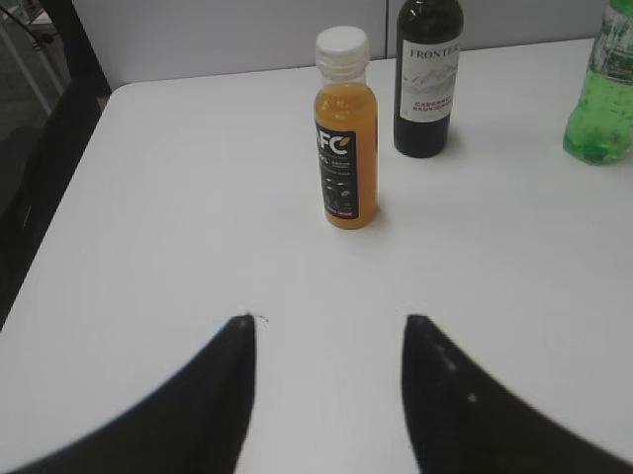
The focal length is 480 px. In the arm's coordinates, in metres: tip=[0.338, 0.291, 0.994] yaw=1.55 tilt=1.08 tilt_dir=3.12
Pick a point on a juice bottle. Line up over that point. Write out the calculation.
Juice bottle: pixel (345, 149)
Where the gripper would land: below the image
Error right in the image ≈ 0.019 m
Error up in the image ≈ 0.256 m
Image right, in the arm's axes = (cos(yaw), sin(yaw)) = (cos(1.55), sin(1.55)) = (0.021, 1.000)
Image up, in the arm's axes = (-sin(yaw), cos(yaw)) = (-1.000, 0.021)
Move = error right · image right + error up · image up = 0.019 · (0.021, 1.000) + 0.256 · (-1.000, 0.021) = (-0.256, 0.024) m
Target = tip + move = (0.338, 0.291) + (-0.256, 0.024) = (0.082, 0.315) m
Distance to move = √((-0.256)² + 0.024²) = 0.257 m
Lined up before moving (within 0.02 m)? 0.257 ≥ 0.02, so no
